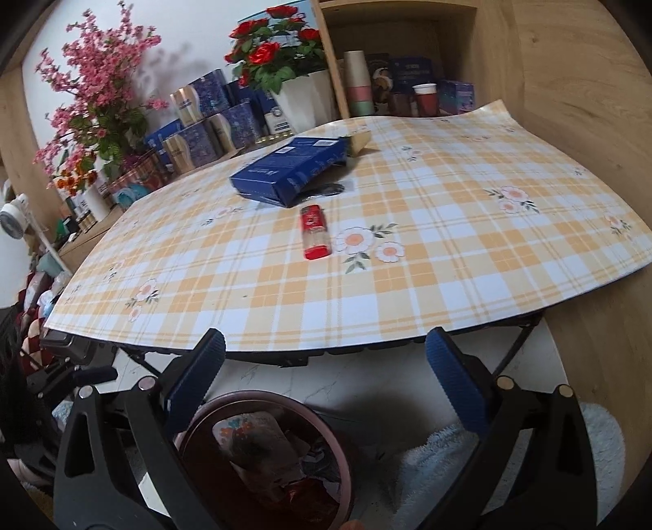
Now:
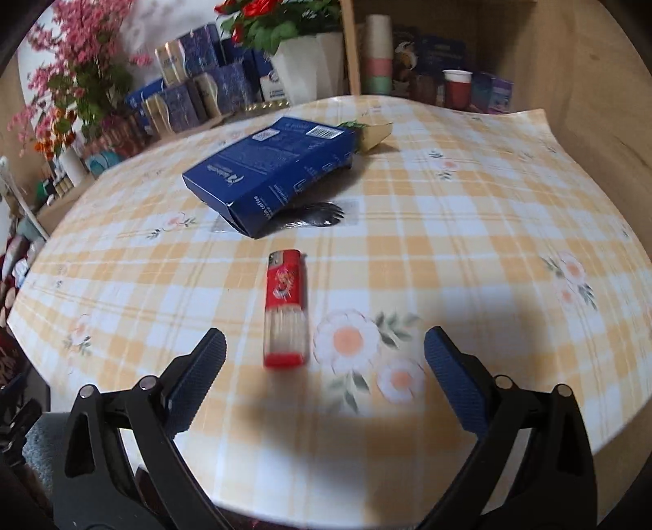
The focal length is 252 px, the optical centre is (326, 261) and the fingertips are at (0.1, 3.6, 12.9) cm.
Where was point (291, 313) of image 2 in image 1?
[318, 232]
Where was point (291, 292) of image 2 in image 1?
[317, 221]
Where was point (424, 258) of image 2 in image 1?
[397, 199]
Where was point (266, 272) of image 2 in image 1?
[300, 219]
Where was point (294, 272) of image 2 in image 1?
[317, 213]
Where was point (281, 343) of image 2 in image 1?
[314, 245]
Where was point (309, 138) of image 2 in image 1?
[316, 147]
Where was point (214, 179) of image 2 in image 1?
[257, 175]
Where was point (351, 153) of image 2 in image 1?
[344, 153]
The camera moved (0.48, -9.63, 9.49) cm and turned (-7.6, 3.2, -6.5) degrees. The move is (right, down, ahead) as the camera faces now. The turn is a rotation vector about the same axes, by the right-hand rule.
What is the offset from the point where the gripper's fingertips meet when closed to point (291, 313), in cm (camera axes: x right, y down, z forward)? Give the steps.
Match in image 1: (318, 232)
Lens distortion: small
Without the rotation = (318, 232) rotated by (7.6, -3.2, 6.5) degrees = (309, 196)
Shift in y = 196 - 313 = -117 px
Pixels from centre = 196 - 261 = -65 px
Depth = (focal length * move down - pixels from centre * move ahead) / shift = (252 * (-9.63) - (-65) * 9.49) / (-117) = (-2426.76 - (-616.85)) / (-117) = -1809.91 / (-117) = 15.5 cm
Right of the camera = (x - centre x) * depth / focal length = (291 - 326) * 15.5 / 252 = -2.2 cm
Down from the camera = (y - centre y) * depth / focal length = (313 - 261) * 15.5 / 252 = 3.2 cm
From the fingertips = (right, down, depth) - fingertips = (-2.2, 3.2, 15.5) - (0.1, 3.6, 12.9) = (-2.3, -0.4, 2.6) cm
Between the fingers? no
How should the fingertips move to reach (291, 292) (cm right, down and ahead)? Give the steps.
Match in image 1: (317, 221)
Lens distortion: small
Without the rotation = (317, 221) rotated by (7.6, -3.2, 6.5) degrees = (309, 184)
Shift in y = 184 - 292 = -108 px
Pixels from centre = 184 - 261 = -77 px
Depth = (focal length * move down - pixels from centre * move ahead) / shift = (252 * (-9.63) - (-77) * 9.49) / (-108) = (-2426.76 - (-730.73)) / (-108) = -1696.03 / (-108) = 15.7 cm
Right of the camera = (x - centre x) * depth / focal length = (291 - 326) * 15.7 / 252 = -2.2 cm
Down from the camera = (y - centre y) * depth / focal length = (292 - 261) * 15.7 / 252 = 1.9 cm
From the fingertips = (right, down, depth) - fingertips = (-2.2, 1.9, 15.7) - (0.1, 3.6, 12.9) = (-2.3, -1.7, 2.8) cm
Between the fingers? no
